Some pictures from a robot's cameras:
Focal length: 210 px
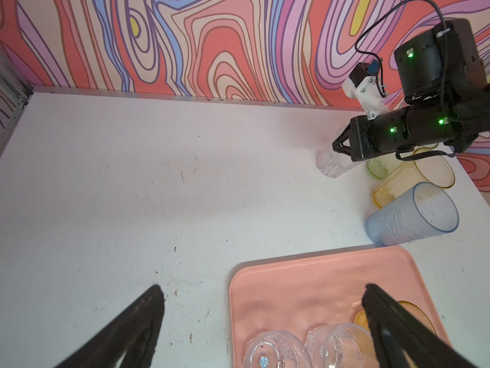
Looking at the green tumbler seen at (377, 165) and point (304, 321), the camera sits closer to point (304, 321).
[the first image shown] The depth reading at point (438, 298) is 0.379 meters.
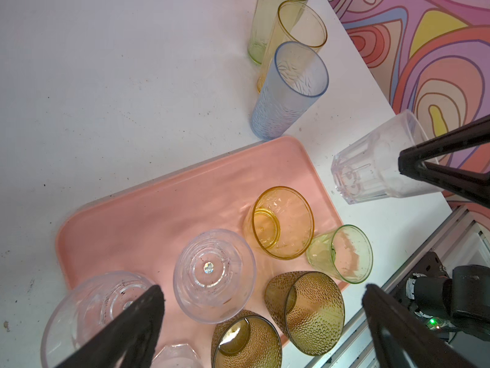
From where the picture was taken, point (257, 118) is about 0.351 meters away.
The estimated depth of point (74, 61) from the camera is 0.333 meters.
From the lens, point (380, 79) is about 0.571 meters away.
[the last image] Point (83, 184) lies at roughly 0.289 meters from the camera.
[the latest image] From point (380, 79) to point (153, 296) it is 0.734 meters.
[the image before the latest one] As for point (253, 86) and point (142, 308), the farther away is point (253, 86).
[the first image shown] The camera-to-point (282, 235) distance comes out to 0.402 meters.
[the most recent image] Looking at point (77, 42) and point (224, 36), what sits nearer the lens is point (77, 42).
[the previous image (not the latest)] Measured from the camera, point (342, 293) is 0.360 meters away.
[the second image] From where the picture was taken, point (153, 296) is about 0.092 meters away.
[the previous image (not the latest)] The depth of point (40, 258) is 0.342 meters.
